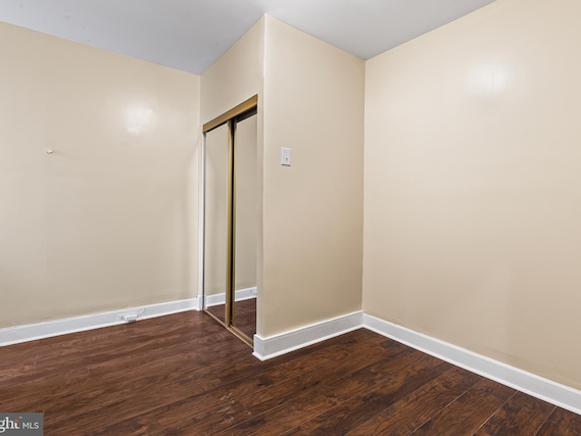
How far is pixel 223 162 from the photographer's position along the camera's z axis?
2.82 metres

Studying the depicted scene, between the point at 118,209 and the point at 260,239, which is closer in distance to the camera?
the point at 260,239

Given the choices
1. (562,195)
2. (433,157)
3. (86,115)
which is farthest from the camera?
(86,115)

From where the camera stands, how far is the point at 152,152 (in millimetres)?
2915

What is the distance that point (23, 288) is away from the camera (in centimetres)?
240

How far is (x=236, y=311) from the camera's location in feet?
8.71

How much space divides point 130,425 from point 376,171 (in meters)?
2.36

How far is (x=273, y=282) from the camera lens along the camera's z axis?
2.19 meters

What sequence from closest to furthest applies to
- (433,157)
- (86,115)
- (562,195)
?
(562,195)
(433,157)
(86,115)

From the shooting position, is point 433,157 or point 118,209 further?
point 118,209

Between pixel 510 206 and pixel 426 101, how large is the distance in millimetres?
962

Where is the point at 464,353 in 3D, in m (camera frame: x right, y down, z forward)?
(1.17, 0.91, 2.00)

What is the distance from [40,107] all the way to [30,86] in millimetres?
163

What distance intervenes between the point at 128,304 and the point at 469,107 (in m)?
3.21

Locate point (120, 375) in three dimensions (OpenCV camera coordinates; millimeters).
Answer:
(-1058, 984, 1922)

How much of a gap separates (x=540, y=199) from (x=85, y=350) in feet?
10.4

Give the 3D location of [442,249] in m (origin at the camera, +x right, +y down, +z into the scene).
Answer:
(1.10, 0.23, 2.15)

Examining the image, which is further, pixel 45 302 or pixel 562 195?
pixel 45 302

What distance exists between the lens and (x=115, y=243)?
276 cm

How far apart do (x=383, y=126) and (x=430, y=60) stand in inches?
22.3

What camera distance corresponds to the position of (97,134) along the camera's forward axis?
8.70ft

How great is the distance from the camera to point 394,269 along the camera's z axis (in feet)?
8.13

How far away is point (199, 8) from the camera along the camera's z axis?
204 cm
